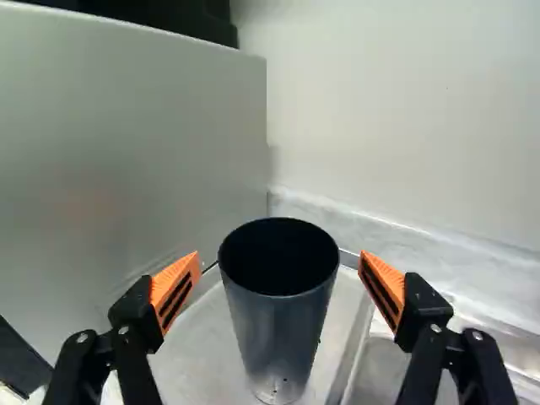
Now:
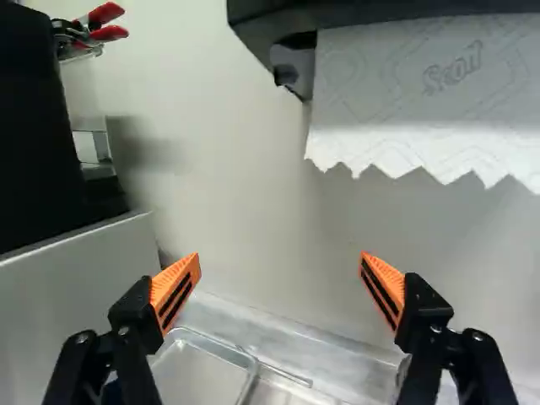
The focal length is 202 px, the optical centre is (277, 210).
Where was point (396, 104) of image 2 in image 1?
out of view
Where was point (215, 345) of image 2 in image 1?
hidden
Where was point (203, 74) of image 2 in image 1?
out of view
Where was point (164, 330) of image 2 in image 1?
on the gripper
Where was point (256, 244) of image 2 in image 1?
[406, 109]
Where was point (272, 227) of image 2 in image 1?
[444, 75]
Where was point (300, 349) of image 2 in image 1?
[443, 258]
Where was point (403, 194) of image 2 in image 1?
out of view
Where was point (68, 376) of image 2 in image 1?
on the gripper
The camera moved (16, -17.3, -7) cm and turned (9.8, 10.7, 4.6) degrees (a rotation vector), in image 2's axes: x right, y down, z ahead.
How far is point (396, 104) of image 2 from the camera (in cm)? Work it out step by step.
Match in image 1: out of view, so can't triangulate
Depth ≈ 11.9 cm
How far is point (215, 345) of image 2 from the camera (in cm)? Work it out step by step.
Match in image 1: hidden, so can't triangulate
Depth ≈ 46.1 cm
